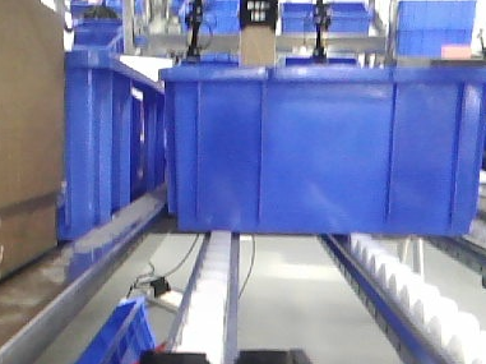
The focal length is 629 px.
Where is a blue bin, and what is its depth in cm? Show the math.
Location: (325, 146)
Opposite edges: (168, 146), (482, 150)
Size in pixels = √((482 − 168)² + (150 − 146)²) = 314 px
Physical size ≈ 33.5 cm
Depth = focal length × physical size ÷ size in pixels = 629 × 33.5 ÷ 314 = 67.1 cm
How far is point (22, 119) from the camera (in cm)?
44.4
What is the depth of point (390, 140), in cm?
65.8
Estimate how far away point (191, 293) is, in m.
0.444
